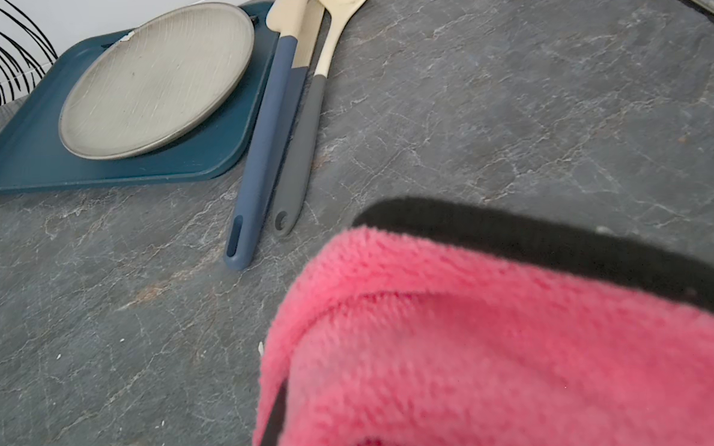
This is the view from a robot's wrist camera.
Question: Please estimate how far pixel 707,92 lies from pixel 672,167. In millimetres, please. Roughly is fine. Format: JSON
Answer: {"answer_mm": 61}

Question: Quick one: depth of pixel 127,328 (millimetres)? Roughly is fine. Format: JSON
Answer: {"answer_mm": 260}

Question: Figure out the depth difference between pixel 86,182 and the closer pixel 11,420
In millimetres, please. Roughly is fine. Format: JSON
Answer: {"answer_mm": 79}

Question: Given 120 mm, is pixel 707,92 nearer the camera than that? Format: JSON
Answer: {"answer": false}

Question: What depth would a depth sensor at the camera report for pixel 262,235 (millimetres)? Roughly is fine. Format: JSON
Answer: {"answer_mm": 269}

